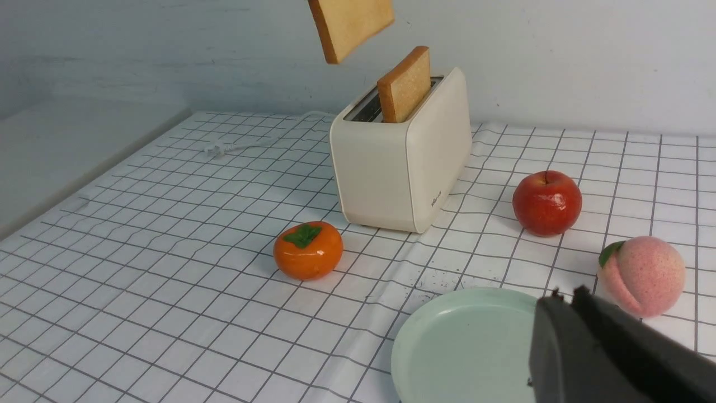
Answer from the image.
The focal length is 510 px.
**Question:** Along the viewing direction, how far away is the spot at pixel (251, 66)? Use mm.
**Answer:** 1110 millimeters.

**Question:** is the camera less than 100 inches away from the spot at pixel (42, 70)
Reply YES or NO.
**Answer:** YES.

